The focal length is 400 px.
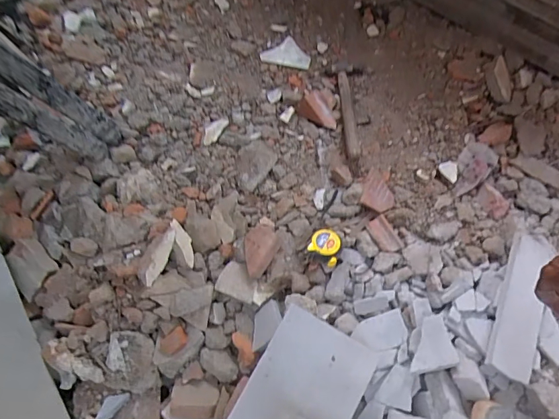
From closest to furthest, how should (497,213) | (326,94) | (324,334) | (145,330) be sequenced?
(324,334)
(145,330)
(497,213)
(326,94)

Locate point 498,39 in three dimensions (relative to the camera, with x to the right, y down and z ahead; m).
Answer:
(0.662, -0.513, 1.222)

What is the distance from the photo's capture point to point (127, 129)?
44.88 inches

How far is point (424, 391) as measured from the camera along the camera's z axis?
2.623ft

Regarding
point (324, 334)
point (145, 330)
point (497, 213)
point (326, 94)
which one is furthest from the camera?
point (326, 94)

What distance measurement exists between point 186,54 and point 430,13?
2.581ft

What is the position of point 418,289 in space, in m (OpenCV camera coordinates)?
(0.312, 0.181, 0.909)

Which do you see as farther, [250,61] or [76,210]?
[250,61]

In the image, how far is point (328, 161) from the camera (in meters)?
1.076

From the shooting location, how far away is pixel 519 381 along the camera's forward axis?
788 millimetres

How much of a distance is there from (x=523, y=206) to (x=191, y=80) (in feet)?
3.247

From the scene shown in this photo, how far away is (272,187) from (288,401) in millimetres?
545

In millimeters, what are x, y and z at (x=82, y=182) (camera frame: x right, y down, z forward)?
(-530, -73, 1085)

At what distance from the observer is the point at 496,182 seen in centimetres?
105.8

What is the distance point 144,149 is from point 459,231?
0.864m

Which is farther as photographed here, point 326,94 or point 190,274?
point 326,94

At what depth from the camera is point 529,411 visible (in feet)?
2.659

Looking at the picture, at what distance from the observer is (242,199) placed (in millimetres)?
1037

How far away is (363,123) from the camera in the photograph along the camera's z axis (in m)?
1.131

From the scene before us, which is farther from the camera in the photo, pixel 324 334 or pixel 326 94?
pixel 326 94

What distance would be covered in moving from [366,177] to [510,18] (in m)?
0.664

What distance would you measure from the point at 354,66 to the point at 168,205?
68.5 centimetres

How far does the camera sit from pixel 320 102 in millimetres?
1109
